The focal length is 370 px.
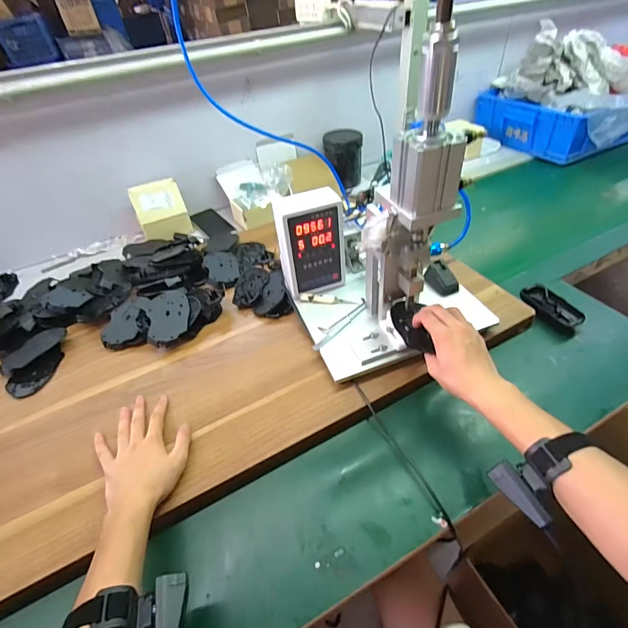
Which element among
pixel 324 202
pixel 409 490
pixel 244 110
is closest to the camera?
pixel 409 490

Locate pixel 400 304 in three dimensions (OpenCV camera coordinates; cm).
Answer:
(13.9, -1.6, 60.4)

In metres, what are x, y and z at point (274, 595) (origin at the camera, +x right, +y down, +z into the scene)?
(-0.045, 0.324, 0.430)

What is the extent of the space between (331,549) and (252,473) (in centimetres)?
13.8

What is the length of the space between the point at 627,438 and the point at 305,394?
0.92 m

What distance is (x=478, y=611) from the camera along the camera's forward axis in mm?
675

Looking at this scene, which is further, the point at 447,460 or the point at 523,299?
the point at 523,299

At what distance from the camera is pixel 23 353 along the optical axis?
67.8 cm

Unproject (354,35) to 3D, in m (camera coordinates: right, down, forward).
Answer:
(0.102, -0.710, 0.954)

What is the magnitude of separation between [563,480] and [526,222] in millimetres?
928

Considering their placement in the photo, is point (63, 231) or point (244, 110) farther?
point (63, 231)

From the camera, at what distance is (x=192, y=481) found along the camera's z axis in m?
0.50

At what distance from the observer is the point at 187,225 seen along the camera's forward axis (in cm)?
101.6

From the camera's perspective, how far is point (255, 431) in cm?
54.5

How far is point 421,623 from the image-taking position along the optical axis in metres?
0.52

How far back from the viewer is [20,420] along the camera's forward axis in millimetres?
584

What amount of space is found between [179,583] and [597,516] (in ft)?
1.31

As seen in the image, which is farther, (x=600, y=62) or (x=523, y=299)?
(x=600, y=62)

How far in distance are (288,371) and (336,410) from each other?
0.364 ft

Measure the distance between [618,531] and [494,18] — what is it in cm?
145.1

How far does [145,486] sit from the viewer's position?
45.1cm

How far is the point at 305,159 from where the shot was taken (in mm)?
1116

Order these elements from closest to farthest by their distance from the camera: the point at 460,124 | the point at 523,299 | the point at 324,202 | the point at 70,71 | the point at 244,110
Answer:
the point at 324,202
the point at 523,299
the point at 70,71
the point at 244,110
the point at 460,124
